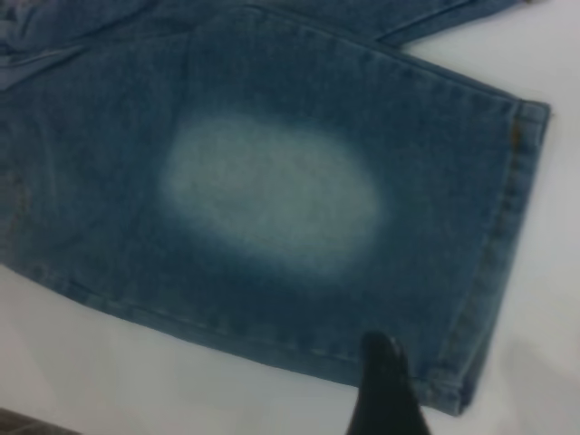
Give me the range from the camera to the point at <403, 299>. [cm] Maybe 33.5 centimeters.
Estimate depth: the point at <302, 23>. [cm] The point at <302, 23> sits about 38.8 centimeters away.
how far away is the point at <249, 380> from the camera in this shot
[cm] The point at <249, 380> sits about 36.8 centimeters away.
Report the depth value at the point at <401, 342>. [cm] 33.1 centimeters, roughly.
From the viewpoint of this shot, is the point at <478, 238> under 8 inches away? no
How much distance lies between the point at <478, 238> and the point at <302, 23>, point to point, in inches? It's about 7.5 inches.
